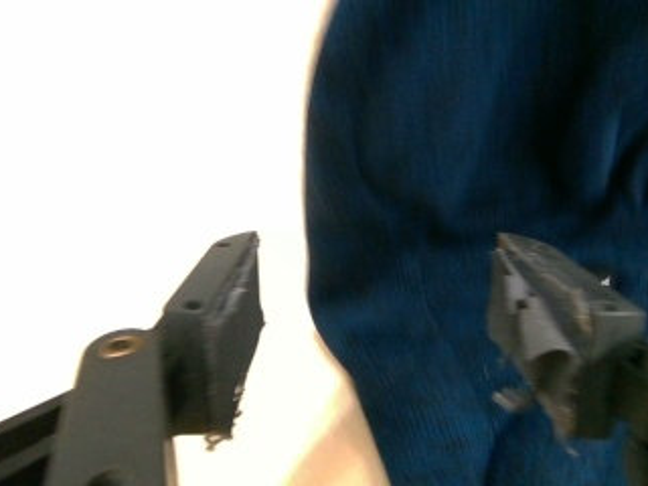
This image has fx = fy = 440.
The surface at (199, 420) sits 7.3 cm from the camera.
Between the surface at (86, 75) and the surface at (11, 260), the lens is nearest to the surface at (11, 260).
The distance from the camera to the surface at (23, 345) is 15.8 cm.
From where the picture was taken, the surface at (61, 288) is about 17.1 cm away.
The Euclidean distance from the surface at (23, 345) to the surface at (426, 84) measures 16.6 cm.
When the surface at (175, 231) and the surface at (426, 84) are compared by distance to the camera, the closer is the surface at (426, 84).
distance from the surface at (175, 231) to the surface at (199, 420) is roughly 12.4 cm
